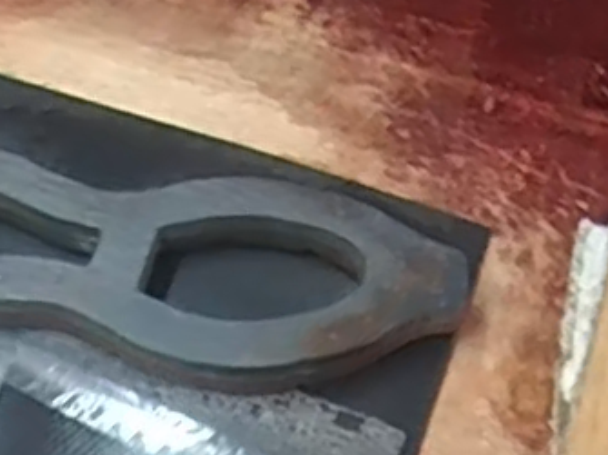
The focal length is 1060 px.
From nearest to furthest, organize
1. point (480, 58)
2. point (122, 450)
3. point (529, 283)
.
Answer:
point (122, 450) < point (529, 283) < point (480, 58)

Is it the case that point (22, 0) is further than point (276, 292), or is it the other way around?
point (22, 0)

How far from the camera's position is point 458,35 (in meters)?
0.566

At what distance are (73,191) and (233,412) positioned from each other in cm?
11.5

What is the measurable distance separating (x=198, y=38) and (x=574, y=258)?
21.9 cm

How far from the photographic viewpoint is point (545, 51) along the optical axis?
561 mm

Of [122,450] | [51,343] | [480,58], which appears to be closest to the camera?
[122,450]

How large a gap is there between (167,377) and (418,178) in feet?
0.530

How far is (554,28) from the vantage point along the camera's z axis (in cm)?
56.9

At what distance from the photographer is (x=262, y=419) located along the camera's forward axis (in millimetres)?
403

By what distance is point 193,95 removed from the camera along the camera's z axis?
1.718ft

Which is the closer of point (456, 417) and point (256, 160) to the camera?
point (456, 417)

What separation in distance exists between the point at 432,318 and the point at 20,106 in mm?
224

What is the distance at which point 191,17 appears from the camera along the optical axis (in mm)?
560

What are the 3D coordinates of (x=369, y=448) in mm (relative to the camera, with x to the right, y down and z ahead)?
(24, 83, 400)

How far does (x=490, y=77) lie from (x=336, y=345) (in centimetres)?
20.5

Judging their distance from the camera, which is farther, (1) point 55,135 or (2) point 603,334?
(1) point 55,135

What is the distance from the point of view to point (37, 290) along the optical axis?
40.4 cm

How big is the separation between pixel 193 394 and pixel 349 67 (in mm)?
211

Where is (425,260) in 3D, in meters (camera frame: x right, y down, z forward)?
(0.048, 0.013, 0.428)

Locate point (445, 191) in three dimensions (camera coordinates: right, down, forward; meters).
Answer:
(0.065, -0.017, 0.494)

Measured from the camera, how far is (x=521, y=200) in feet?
1.621

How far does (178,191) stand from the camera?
44.2 cm
